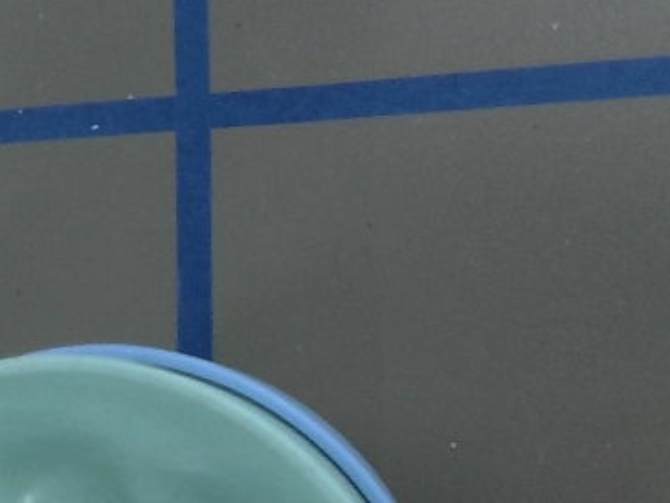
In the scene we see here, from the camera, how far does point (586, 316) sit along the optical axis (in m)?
0.21

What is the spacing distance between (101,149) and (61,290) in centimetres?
4.1

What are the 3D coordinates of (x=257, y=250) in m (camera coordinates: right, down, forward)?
(-0.021, 0.000, 0.228)

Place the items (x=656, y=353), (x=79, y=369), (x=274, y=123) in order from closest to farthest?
(x=79, y=369)
(x=656, y=353)
(x=274, y=123)

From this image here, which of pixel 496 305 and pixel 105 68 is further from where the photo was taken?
pixel 105 68

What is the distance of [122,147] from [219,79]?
33 mm

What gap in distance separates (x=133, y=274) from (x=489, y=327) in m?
0.10

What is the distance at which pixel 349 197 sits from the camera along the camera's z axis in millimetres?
225

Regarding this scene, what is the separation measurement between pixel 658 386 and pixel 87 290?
153mm

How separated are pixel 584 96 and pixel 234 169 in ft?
0.31

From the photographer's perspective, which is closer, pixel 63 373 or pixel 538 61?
pixel 63 373

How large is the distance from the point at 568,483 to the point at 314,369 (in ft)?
0.23

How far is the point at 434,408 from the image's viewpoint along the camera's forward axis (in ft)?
0.71

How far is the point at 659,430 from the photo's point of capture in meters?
0.20

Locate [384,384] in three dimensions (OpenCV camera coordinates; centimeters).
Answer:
(1.3, 3.4, 21.8)

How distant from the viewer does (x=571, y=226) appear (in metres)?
0.21

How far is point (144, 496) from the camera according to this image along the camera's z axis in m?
0.20

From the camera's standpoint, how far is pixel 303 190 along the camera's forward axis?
0.745ft

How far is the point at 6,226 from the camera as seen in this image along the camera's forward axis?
0.24m

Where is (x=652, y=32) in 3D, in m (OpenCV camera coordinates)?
(0.081, -0.056, 0.214)

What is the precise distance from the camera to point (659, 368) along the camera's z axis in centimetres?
20.6

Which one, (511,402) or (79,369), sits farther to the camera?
(511,402)

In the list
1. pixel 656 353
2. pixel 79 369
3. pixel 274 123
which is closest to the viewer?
pixel 79 369
